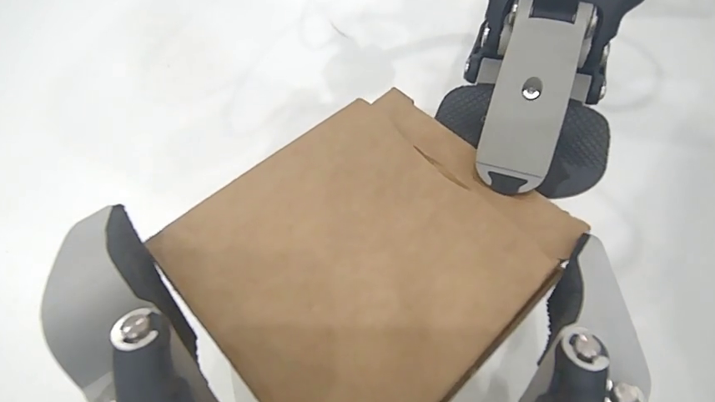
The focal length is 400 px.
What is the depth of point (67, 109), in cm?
23.9
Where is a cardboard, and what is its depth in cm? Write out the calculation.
Location: (357, 273)
Edge pixels: (240, 375), (489, 189)
Size in pixels = √((489 − 240)² + (375 − 189)²) = 311 px
Real size ≈ 8.3 cm
Distance = focal length × real size / size in pixels = 400 × 8.3 / 311 = 10.7 cm
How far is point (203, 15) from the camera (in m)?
0.277
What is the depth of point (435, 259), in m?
0.107
